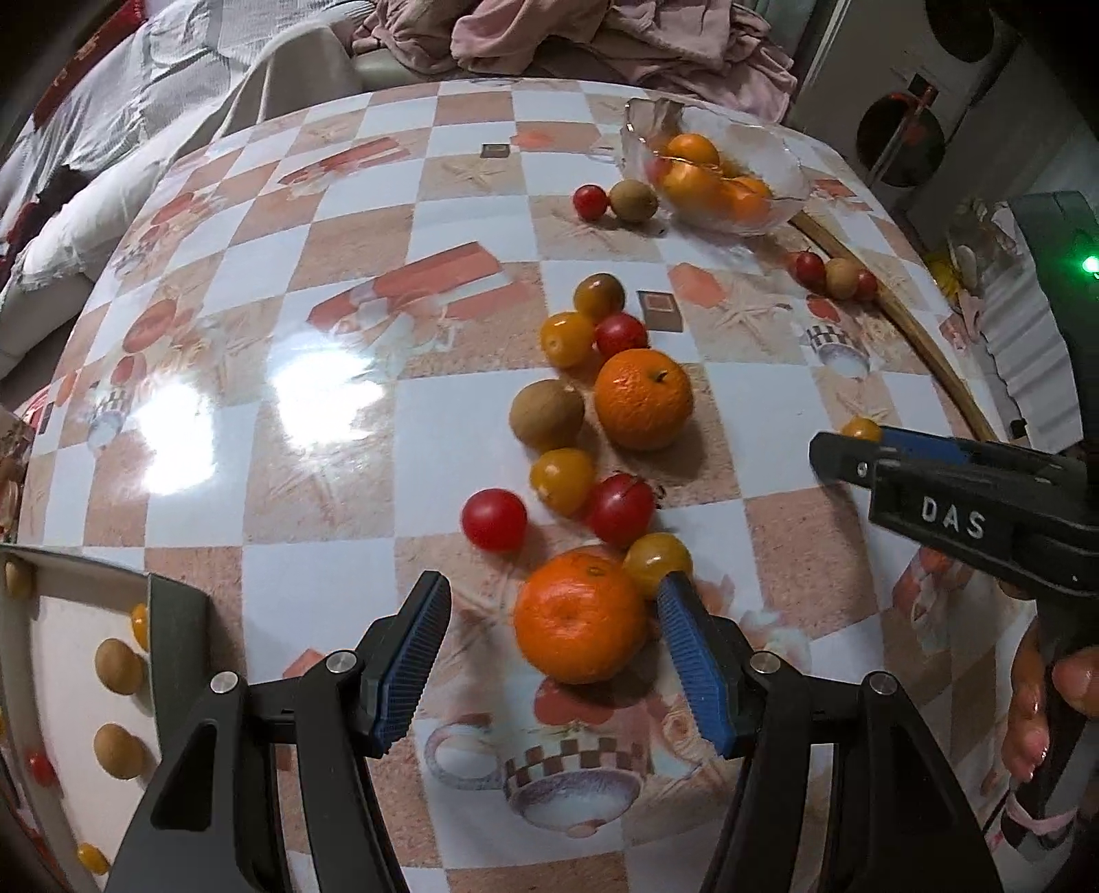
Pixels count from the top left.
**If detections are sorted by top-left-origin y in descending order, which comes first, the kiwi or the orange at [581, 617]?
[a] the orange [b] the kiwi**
a

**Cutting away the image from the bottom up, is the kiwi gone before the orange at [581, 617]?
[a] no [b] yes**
a

